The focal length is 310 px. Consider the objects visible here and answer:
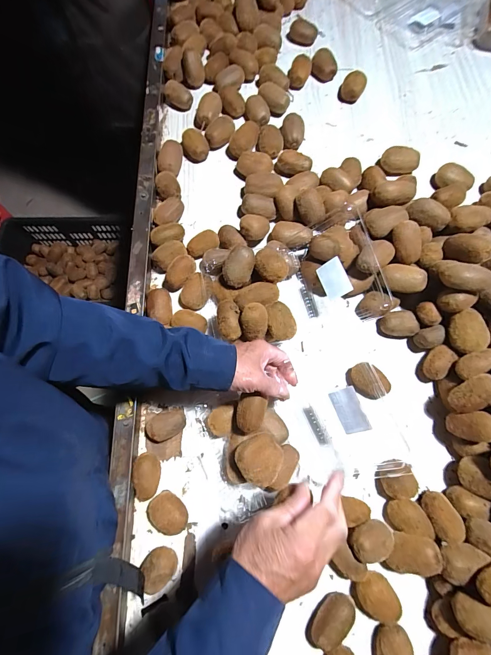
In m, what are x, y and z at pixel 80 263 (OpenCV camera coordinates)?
(-0.655, -0.253, 1.226)

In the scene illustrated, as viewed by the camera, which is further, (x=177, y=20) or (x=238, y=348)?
(x=177, y=20)

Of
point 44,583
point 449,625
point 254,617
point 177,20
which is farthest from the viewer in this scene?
point 177,20

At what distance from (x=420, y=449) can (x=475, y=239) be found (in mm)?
343

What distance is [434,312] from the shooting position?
0.49 m

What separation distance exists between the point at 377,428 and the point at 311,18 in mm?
1099

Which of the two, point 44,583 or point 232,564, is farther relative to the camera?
point 232,564

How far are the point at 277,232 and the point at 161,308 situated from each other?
0.24 meters

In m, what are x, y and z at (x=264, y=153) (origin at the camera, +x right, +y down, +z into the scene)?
(0.039, -0.346, 0.613)

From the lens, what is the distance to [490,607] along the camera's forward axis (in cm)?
36.7

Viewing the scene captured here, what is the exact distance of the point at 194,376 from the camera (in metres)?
0.37

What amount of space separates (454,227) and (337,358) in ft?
1.04

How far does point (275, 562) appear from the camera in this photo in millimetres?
280

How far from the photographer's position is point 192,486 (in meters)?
0.45

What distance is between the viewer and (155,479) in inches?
17.04

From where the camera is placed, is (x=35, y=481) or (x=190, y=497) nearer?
(x=35, y=481)

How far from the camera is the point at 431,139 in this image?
70.6 cm

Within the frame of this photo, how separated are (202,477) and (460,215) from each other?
24.08 inches

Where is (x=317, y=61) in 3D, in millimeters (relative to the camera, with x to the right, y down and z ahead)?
(176, -651, 753)

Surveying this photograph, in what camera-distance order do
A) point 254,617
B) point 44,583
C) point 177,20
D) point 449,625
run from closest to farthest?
point 44,583 < point 254,617 < point 449,625 < point 177,20

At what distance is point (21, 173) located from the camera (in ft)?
5.46

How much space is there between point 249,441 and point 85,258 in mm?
1138

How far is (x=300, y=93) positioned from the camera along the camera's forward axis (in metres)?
0.74
